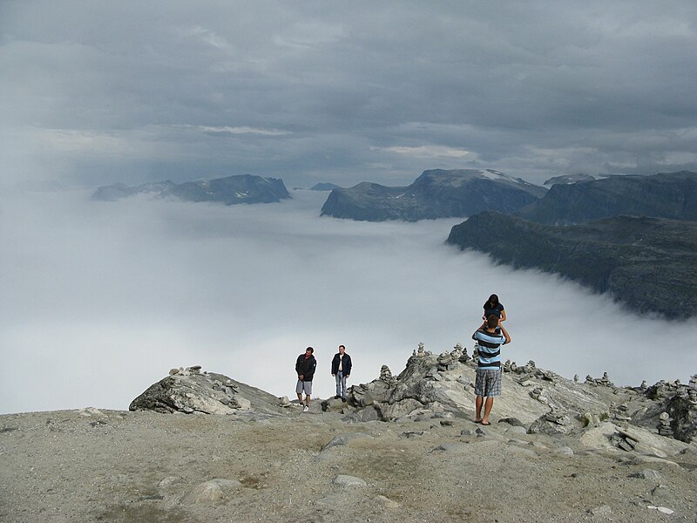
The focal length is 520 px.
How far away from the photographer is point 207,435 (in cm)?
1500

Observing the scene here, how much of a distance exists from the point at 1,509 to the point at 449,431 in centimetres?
1167

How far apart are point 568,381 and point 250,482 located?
27.4 meters

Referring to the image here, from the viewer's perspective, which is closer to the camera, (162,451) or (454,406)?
(162,451)

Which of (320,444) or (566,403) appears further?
(566,403)

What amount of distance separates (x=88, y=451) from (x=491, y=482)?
9740mm

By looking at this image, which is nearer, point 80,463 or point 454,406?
point 80,463

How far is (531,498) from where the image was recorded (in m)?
9.67

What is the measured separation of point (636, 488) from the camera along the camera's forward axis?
10.0 metres

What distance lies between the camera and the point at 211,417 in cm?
1766

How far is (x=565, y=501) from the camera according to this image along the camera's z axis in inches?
373

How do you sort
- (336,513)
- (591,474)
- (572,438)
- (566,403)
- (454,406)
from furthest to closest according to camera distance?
(566,403) → (454,406) → (572,438) → (591,474) → (336,513)

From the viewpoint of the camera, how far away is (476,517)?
29.5ft

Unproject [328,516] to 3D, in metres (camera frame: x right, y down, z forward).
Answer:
(-0.34, 4.43, 9.01)

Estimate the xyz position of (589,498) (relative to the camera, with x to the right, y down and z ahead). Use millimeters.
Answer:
(4449, 4368, 9570)

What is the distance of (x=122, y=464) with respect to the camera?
39.8ft

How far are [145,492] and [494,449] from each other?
8.02 m

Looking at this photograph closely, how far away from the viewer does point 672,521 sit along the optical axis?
340 inches

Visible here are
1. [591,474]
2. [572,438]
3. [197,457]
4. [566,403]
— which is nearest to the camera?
[591,474]

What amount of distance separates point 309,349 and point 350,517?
648 inches

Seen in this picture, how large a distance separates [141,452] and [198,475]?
237 cm

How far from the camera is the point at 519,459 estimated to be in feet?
38.8

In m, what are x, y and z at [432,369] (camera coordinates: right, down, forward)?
(4.50, 5.76, 27.72)
